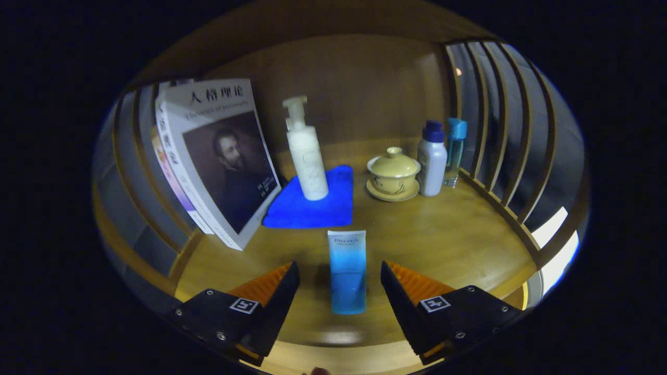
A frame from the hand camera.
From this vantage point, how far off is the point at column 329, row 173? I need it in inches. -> 12.9 inches or so.
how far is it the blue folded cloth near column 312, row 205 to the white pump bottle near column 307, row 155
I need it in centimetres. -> Close to 8.2 centimetres.
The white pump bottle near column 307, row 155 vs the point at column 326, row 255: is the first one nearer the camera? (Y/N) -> N.
